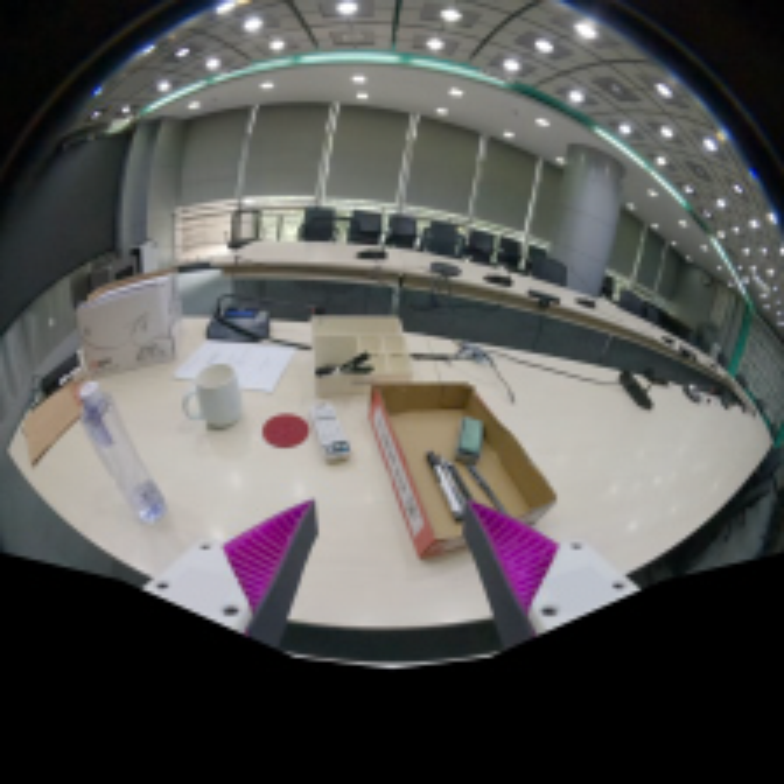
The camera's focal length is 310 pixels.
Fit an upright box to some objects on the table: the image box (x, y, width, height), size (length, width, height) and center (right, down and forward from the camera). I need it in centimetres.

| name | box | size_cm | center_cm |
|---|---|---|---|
| white power strip | [312, 402, 38, 60] | [14.5, 5.0, 2.9] | [-11.8, 7.4, 55.4] |

